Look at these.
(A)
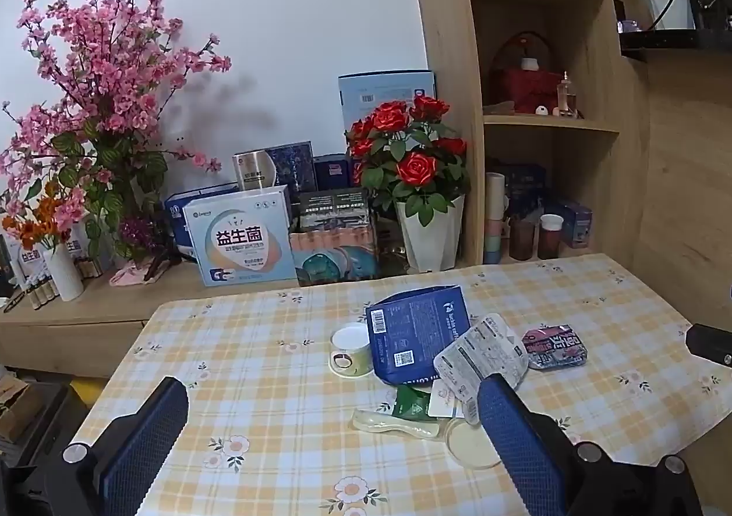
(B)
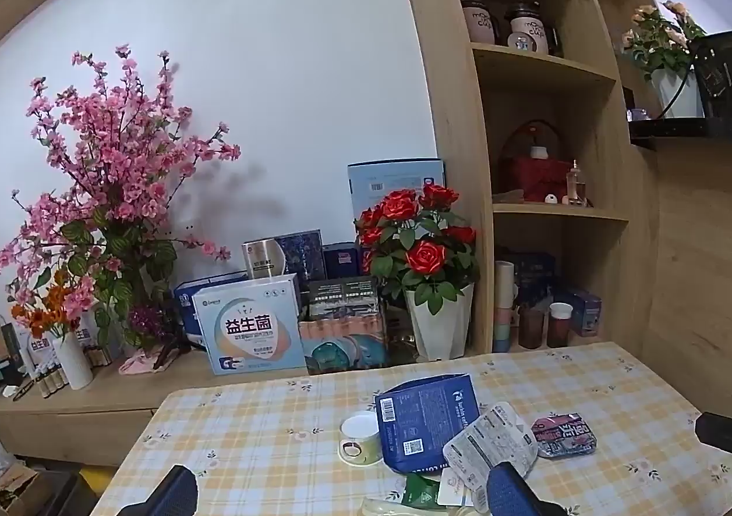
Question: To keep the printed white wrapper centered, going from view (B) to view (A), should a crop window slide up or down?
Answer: Up

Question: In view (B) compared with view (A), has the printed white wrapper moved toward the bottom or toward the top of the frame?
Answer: Toward the bottom

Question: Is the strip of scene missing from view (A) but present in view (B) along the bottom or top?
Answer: Top

